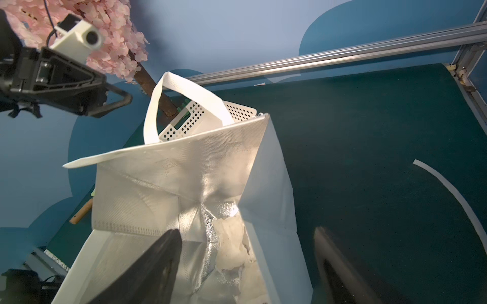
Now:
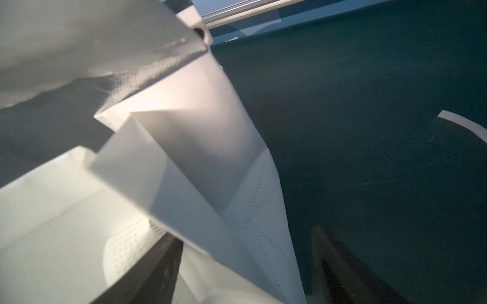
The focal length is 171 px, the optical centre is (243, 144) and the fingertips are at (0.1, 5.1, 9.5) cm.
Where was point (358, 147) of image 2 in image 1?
[354, 180]
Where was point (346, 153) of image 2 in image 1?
[345, 183]
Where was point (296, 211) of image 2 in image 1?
[304, 222]
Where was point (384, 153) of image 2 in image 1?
[372, 186]
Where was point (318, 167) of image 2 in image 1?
[323, 191]
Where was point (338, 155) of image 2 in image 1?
[339, 184]
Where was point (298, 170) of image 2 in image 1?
[308, 192]
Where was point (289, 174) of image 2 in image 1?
[300, 194]
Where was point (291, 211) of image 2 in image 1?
[301, 222]
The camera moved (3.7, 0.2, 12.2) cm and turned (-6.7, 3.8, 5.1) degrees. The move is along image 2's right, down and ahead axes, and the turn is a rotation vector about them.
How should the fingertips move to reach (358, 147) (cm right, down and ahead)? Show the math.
Match in image 1: (354, 180)
Lens distortion: small
Without the rotation = (354, 180) rotated by (6.7, -3.8, -5.1) degrees = (339, 150)
Parallax in x = 339 − 358 = -19 px
Pixels from centre = 339 − 243 = 96 px
Depth = (focal length × move right − pixels from centre × move ahead) ÷ parallax = (171 × 3.7 − 96 × 12.2) ÷ (-19) = (632.7 − 1171.2) ÷ (-19) = -538.5 ÷ (-19) = 28.3 cm
Right of the camera = (x − centre x) × depth ÷ focal length = (358 − 243) × 28.3 ÷ 171 = 19.0 cm
Down from the camera = (y − centre y) × depth ÷ focal length = (147 − 144) × 28.3 ÷ 171 = 0.5 cm
From the fingertips = (right, down, depth) − fingertips = (19.0, 0.5, 28.3) − (0.1, 5.1, 9.5) = (18.9, -4.6, 18.8) cm
If I closed now, would that point be between the fingertips? no
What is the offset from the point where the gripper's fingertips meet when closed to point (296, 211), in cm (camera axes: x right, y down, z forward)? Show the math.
Match in image 1: (304, 222)
Lens distortion: small, but non-square pixels can throw off triangulation
Estimated depth ≈ 26.1 cm
Right of the camera ≈ 8.2 cm
Down from the camera ≈ 9.6 cm
From the fingertips = (right, down, depth) − fingertips = (8.2, 9.6, 26.1) − (0.1, 5.1, 9.5) = (8.1, 4.5, 16.6) cm
If I closed now, would that point be between the fingertips? no
